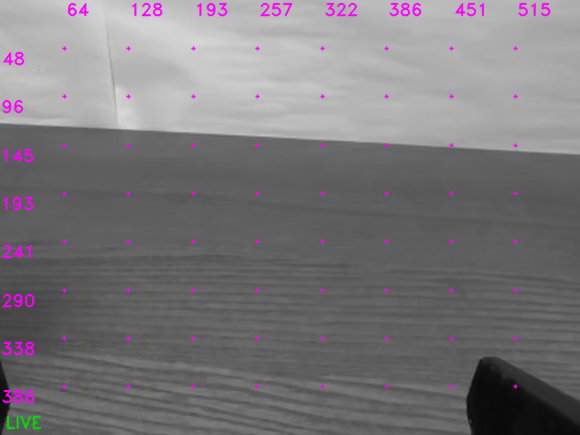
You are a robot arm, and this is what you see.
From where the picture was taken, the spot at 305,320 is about 36 centimeters away.
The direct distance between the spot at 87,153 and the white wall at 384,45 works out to 38 centimeters.
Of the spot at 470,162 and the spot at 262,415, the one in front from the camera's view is the spot at 262,415.
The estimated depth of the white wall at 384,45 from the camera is 58 centimeters.
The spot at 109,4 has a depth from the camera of 55 centimeters.
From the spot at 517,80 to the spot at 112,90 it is 50 centimeters.
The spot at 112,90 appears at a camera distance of 61 centimeters.
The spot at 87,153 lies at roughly 57 centimeters from the camera.
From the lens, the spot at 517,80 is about 60 centimeters away.
